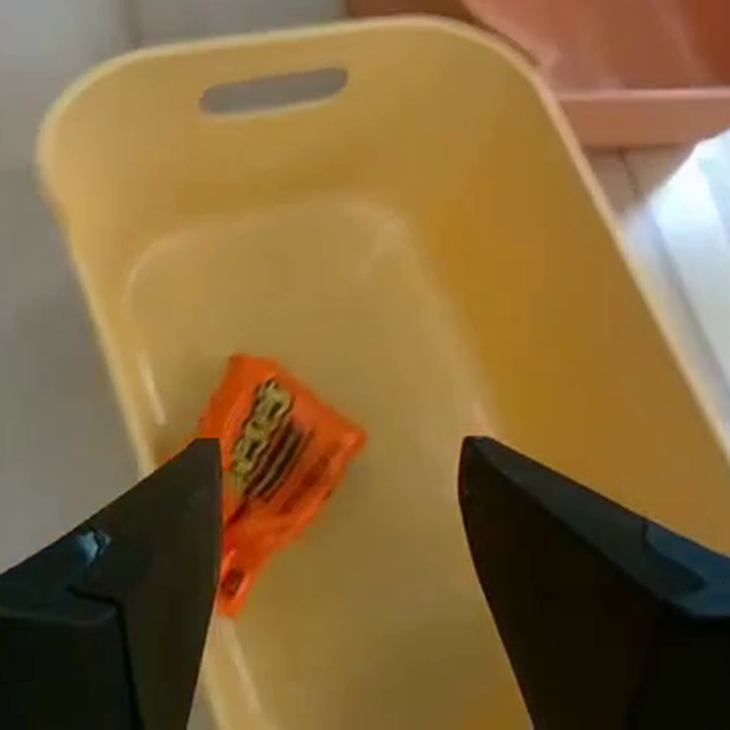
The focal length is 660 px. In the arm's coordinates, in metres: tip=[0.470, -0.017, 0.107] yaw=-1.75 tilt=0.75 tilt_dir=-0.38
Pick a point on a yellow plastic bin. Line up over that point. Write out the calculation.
Yellow plastic bin: pixel (159, 122)
Going straight down, the gripper lands at: (281, 534)
Gap right in the image: about -0.042 m
Gap up in the image: about 0.106 m
Image right, in the arm's axes = (cos(yaw), sin(yaw)) = (cos(-1.75), sin(-1.75)) = (-0.178, -0.984)
Image up, in the arm's axes = (-sin(yaw), cos(yaw)) = (0.984, -0.178)
Move = gap right * image right + gap up * image up = -0.042 * (-0.178, -0.984) + 0.106 * (0.984, -0.178) = (0.112, 0.022) m
Target = tip + move = (0.470, -0.017) + (0.112, 0.022) = (0.582, 0.005) m
Distance to move = sqrt(0.112^2 + 0.022^2) = 0.114 m
Lined up already (within 0.02 m)? 0.114 >= 0.02, so no
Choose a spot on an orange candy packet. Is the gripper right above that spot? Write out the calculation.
Orange candy packet: pixel (270, 477)
Going straight down, the gripper lands at: (281, 534)
Gap right in the image: about -0.002 m
Gap up in the image: about 0.018 m
Image right, in the arm's axes = (cos(yaw), sin(yaw)) = (cos(-1.75), sin(-1.75)) = (-0.178, -0.984)
Image up, in the arm's axes = (-sin(yaw), cos(yaw)) = (0.984, -0.178)
Move = gap right * image right + gap up * image up = -0.002 * (-0.178, -0.984) + 0.018 * (0.984, -0.178) = (0.018, -0.001) m
Target = tip + move = (0.470, -0.017) + (0.018, -0.001) = (0.488, -0.018) m
Distance to move = sqrt(0.018^2 + (-0.001)^2) = 0.018 m
Lined up (within 0.02 m)? 0.018 < 0.02, so yes
